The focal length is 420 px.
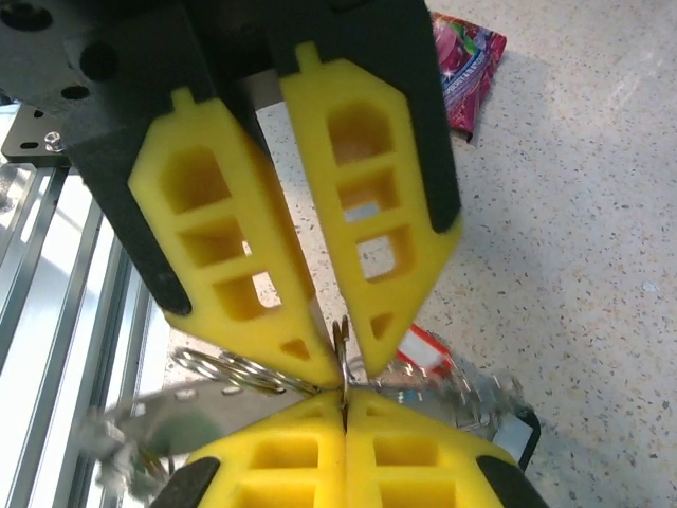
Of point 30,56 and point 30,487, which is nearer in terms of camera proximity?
point 30,56

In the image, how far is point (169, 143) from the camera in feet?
0.22

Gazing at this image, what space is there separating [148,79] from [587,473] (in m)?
0.23

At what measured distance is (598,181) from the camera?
0.974 feet

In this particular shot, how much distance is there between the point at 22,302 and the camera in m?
0.22

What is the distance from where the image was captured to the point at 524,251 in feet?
0.85

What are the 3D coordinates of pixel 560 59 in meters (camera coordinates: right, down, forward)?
(0.203, -0.183, 0.379)

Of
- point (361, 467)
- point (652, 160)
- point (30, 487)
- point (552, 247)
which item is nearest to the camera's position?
point (361, 467)

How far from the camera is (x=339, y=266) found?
77 mm

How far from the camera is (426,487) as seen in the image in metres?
0.06

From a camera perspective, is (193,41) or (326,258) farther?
(326,258)

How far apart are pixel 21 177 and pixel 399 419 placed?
0.30 m

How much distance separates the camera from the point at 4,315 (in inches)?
8.49

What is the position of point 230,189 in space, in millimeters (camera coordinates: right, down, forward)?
(-19, -12, 71)

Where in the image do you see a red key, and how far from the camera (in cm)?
(428, 344), 21.9 cm

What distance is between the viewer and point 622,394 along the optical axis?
0.21 meters

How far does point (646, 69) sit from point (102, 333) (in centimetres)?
49.0
